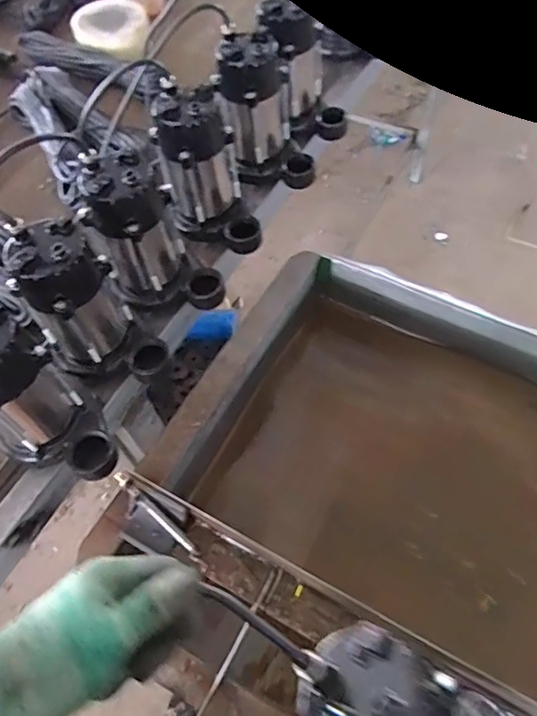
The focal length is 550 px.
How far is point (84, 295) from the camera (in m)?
0.603
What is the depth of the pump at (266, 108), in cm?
84.8
